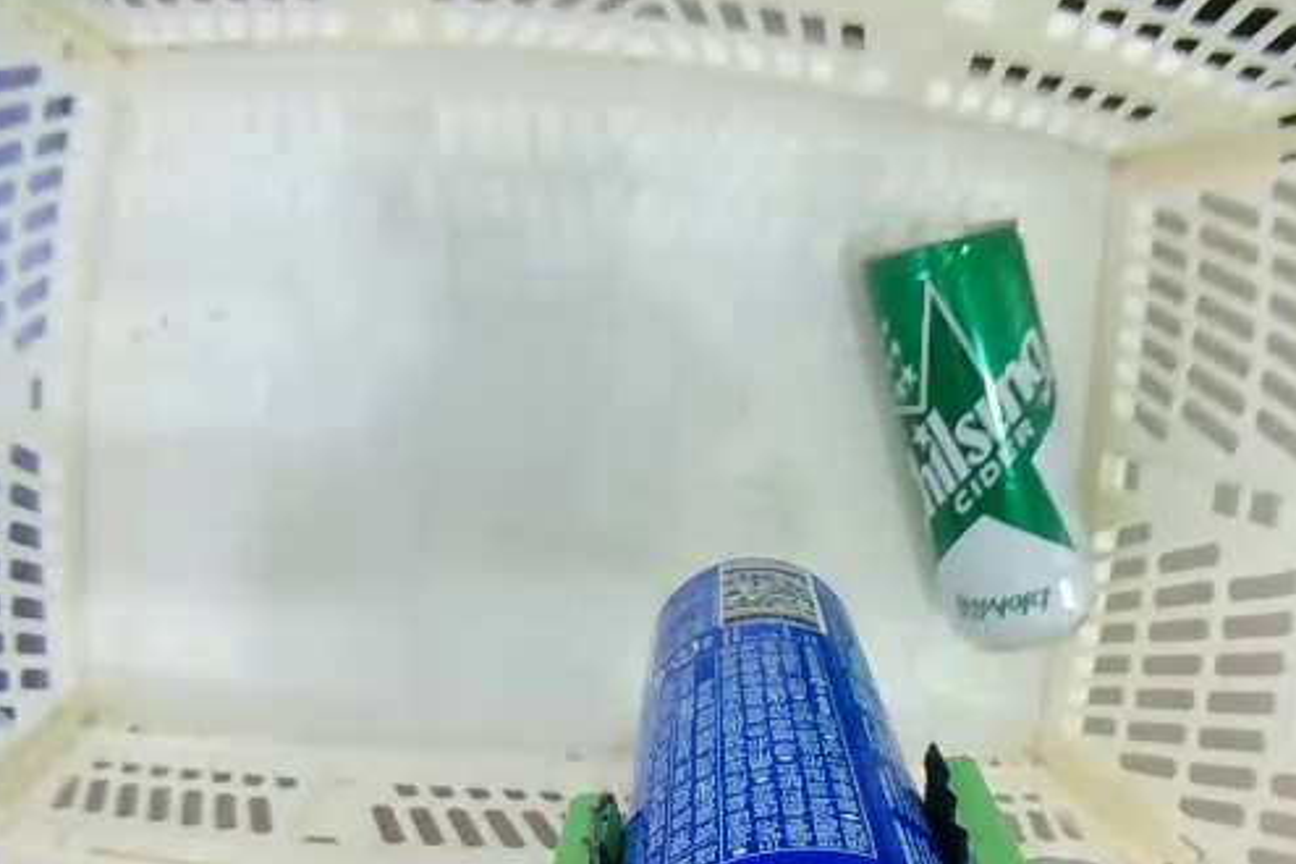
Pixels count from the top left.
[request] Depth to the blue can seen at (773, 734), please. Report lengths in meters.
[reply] Depth: 0.147 m.
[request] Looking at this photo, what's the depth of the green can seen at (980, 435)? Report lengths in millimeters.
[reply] It's about 277 mm away.
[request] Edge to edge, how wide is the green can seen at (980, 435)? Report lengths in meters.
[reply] Roughly 0.047 m.
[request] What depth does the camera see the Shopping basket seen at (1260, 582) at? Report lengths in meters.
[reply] 0.243 m from the camera.
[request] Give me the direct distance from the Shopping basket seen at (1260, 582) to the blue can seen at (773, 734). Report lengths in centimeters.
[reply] Estimated: 17.4 cm.
